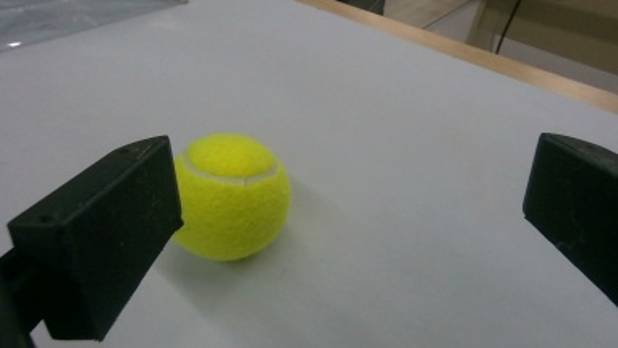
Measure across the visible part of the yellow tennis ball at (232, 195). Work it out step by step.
Physical span ≈ 6.2 cm
Opposite edges: (232, 133), (232, 259)
Span in the image = 259 - 133 = 126 px
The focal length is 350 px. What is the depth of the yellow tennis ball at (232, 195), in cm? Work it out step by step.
Distance from the camera = focal length * physical span / span in the image = 350 * 6.2 / 126 = 17.2 cm
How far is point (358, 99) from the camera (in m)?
0.332
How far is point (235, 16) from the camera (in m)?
0.459
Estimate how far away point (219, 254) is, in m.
0.165
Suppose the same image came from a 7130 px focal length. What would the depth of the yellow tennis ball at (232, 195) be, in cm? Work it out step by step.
Distance from the camera = focal length * physical span / span in the image = 7130 * 6.2 / 126 = 350.8 cm
